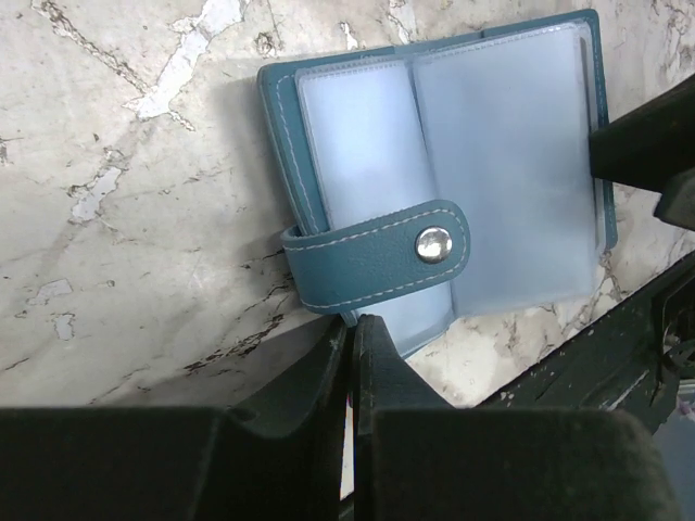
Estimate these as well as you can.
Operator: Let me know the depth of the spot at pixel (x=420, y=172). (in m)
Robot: 0.149 meters
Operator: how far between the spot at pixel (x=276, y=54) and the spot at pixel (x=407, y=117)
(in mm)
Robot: 42 millimeters
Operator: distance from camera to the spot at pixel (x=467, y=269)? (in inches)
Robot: 6.6 inches
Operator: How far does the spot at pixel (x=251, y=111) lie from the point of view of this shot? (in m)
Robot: 0.128 meters
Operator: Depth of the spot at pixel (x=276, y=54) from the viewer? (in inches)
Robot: 5.2 inches
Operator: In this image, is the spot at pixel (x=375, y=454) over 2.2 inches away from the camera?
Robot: no
